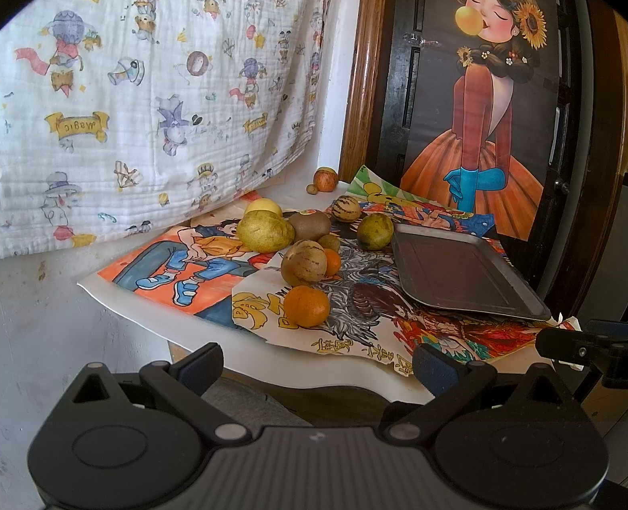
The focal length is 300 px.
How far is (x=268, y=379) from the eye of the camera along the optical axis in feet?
0.61

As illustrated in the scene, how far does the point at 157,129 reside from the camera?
28.1 centimetres

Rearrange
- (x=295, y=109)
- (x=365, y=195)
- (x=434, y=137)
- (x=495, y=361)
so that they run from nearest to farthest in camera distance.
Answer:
(x=495, y=361) < (x=295, y=109) < (x=365, y=195) < (x=434, y=137)

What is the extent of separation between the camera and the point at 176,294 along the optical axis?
0.832 ft

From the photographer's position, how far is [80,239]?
233 millimetres

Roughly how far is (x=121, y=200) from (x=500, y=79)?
1.20m

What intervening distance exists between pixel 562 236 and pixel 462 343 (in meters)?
1.11

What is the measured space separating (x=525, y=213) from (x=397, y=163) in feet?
1.86

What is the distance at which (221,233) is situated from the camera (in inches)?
16.46

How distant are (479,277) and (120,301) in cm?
45.1

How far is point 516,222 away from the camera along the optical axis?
0.99 m

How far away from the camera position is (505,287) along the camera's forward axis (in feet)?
1.18

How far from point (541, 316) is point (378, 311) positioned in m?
0.21

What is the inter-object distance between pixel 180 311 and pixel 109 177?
15.9 centimetres

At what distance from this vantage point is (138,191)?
28.1 cm

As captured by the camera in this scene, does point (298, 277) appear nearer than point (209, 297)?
No

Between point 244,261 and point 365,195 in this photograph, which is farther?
point 365,195

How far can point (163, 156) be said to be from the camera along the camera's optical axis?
0.30 metres

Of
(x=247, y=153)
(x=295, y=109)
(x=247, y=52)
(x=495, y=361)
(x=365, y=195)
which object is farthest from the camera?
(x=365, y=195)

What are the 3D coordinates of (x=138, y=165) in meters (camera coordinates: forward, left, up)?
(0.272, 0.190, 0.101)

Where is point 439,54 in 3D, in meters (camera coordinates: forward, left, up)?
(0.824, -0.448, 0.737)

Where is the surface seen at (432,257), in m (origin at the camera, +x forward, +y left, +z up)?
(0.438, -0.185, -0.002)

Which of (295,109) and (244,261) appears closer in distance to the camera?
(244,261)
